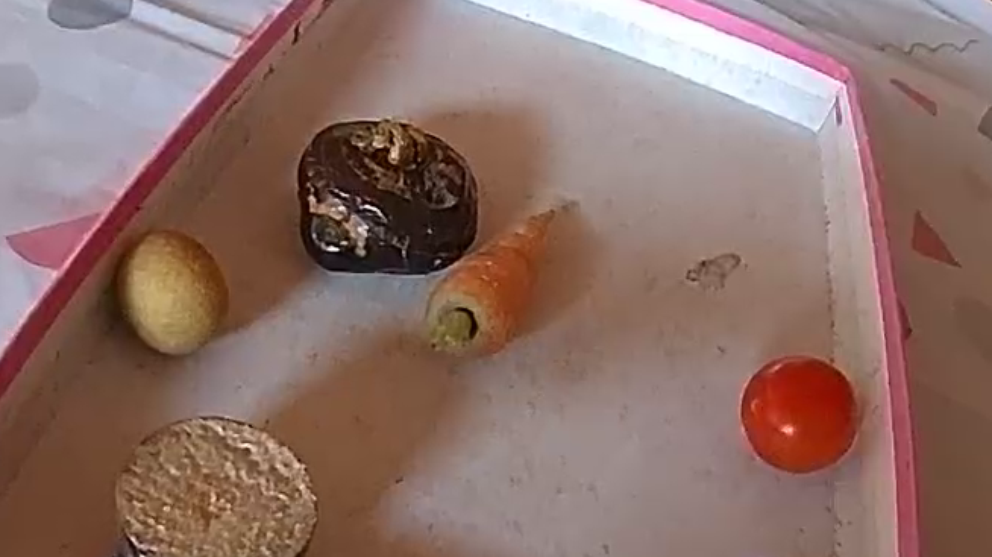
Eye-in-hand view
Q1. Is pulling the tomato at (797, 405) to the left in the photo a way to move it away from the carrot?
A1. no

Q2. Should I advise someone starting from the carrot to search to the left in the image for the tomato at (797, 405)?
A2. no

Q3. Which is safer from a crop that removes the top part of the photo, the tomato at (797, 405) or the carrot?
A3. the tomato

Q4. If you spun the picture half a turn, which of the tomato at (797, 405) or the carrot would sit lower in the frame?
A4. the carrot

